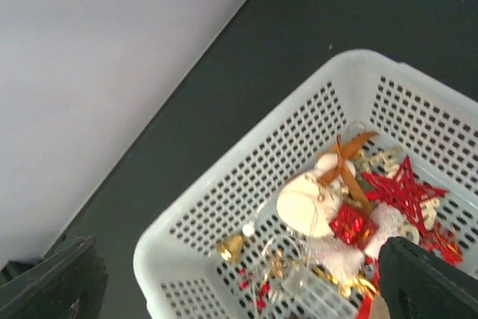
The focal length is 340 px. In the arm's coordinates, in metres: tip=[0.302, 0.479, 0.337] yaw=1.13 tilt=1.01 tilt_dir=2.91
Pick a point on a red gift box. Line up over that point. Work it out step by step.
Red gift box: at (352, 227)
Where the gripper would land: (336, 311)
Error right in the picture ≈ 0.029 m
Error up in the picture ≈ 0.074 m
Picture right, in the arm's axes = (cos(yaw), sin(yaw)) = (cos(1.13), sin(1.13)) = (0.427, 0.904)
Picture up, in the arm's axes = (-sin(yaw), cos(yaw)) = (-0.904, 0.427)
Move = error right · picture right + error up · picture up = 0.029 · (0.427, 0.904) + 0.074 · (-0.904, 0.427) = (-0.055, 0.058) m
Goal = tip + move = (0.302, 0.479) + (-0.055, 0.058) = (0.247, 0.537) m
Length of the move = √((-0.055)² + 0.058²) = 0.080 m
Already lined up (within 0.02 m)? 0.080 ≥ 0.02, so no
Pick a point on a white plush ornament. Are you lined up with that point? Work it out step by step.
White plush ornament: at (386, 217)
Where the gripper would land: (336, 311)
Error right in the picture ≈ 0.066 m
Error up in the picture ≈ 0.088 m
Picture right, in the arm's axes = (cos(yaw), sin(yaw)) = (cos(1.13), sin(1.13)) = (0.427, 0.904)
Picture up, in the arm's axes = (-sin(yaw), cos(yaw)) = (-0.904, 0.427)
Move = error right · picture right + error up · picture up = 0.066 · (0.427, 0.904) + 0.088 · (-0.904, 0.427) = (-0.051, 0.097) m
Goal = tip + move = (0.302, 0.479) + (-0.051, 0.097) = (0.251, 0.576) m
Length of the move = √((-0.051)² + 0.097²) = 0.110 m
Lined up (within 0.02 m)? 0.110 ≥ 0.02, so no
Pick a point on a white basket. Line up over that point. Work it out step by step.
White basket: at (455, 140)
Where the gripper would land: (336, 311)
Error right in the picture ≈ 0.141 m
Error up in the picture ≈ 0.145 m
Picture right, in the arm's axes = (cos(yaw), sin(yaw)) = (cos(1.13), sin(1.13)) = (0.427, 0.904)
Picture up, in the arm's axes = (-sin(yaw), cos(yaw)) = (-0.904, 0.427)
Move = error right · picture right + error up · picture up = 0.141 · (0.427, 0.904) + 0.145 · (-0.904, 0.427) = (-0.071, 0.189) m
Goal = tip + move = (0.302, 0.479) + (-0.071, 0.189) = (0.231, 0.668) m
Length of the move = √((-0.071)² + 0.189²) = 0.202 m
Already lined up (within 0.02 m)? 0.202 ≥ 0.02, so no
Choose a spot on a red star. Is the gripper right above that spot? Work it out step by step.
Red star: at (397, 191)
Where the gripper would land: (336, 311)
Error right in the picture ≈ 0.085 m
Error up in the picture ≈ 0.118 m
Picture right, in the arm's axes = (cos(yaw), sin(yaw)) = (cos(1.13), sin(1.13)) = (0.427, 0.904)
Picture up, in the arm's axes = (-sin(yaw), cos(yaw)) = (-0.904, 0.427)
Move = error right · picture right + error up · picture up = 0.085 · (0.427, 0.904) + 0.118 · (-0.904, 0.427) = (-0.070, 0.127) m
Goal = tip + move = (0.302, 0.479) + (-0.070, 0.127) = (0.232, 0.606) m
Length of the move = √((-0.070)² + 0.127²) = 0.145 m
Lined up (within 0.02 m)? 0.145 ≥ 0.02, so no
